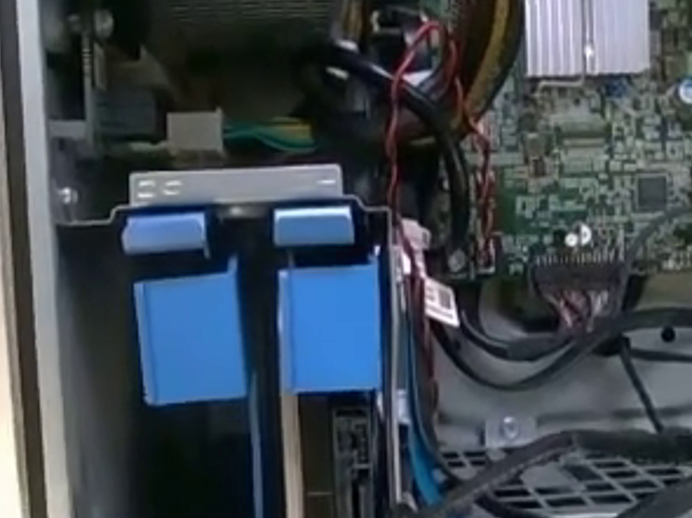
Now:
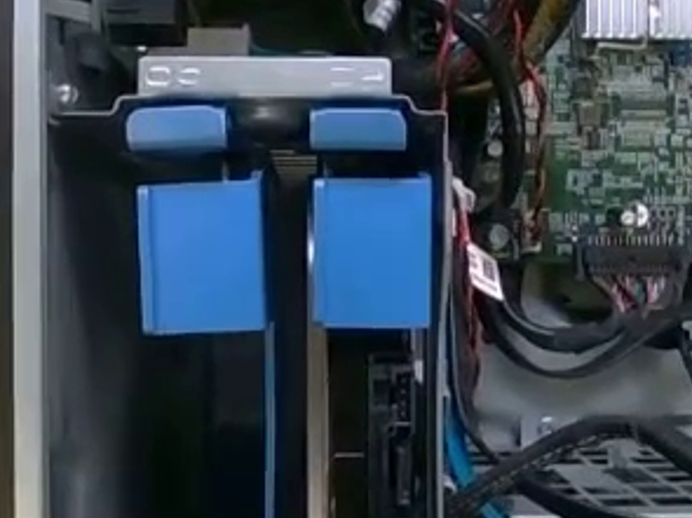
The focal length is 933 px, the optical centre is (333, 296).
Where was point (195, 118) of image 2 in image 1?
[179, 227]
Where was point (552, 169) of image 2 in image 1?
[502, 197]
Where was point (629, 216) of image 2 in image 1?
[573, 238]
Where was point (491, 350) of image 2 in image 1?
[451, 369]
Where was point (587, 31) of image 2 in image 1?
[529, 71]
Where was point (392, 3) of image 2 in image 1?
[348, 72]
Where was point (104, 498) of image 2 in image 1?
out of view
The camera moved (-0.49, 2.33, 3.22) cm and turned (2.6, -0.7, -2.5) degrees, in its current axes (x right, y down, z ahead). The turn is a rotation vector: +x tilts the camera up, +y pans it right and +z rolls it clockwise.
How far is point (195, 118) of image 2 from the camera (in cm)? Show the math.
In image 1: (179, 227)
Lens distortion: small
Corrected for the turn = (179, 227) rotated by (-2.6, 0.7, 2.5) degrees = (193, 263)
Shift in y = 263 - 118 = 145 px
Pixels from centre = 263 - 296 = -33 px
Depth = (focal length × move down - pixels from centre × move ahead) / shift = (933 × 2.33 - (-33) × 3.22) / 145 = (2173.89 - (-106.26)) / 145 = 2280.15 / 145 = 15.7 cm
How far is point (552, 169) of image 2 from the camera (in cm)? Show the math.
In image 1: (502, 197)
Lens distortion: small
Corrected for the turn = (502, 197) rotated by (-2.6, 0.7, 2.5) degrees = (516, 247)
Shift in y = 247 - 169 = 78 px
Pixels from centre = 247 - 296 = -49 px
Depth = (focal length × move down - pixels from centre × move ahead) / shift = (933 × 2.33 - (-49) × 3.22) / 78 = (2173.89 - (-157.78)) / 78 = 2331.67 / 78 = 29.9 cm
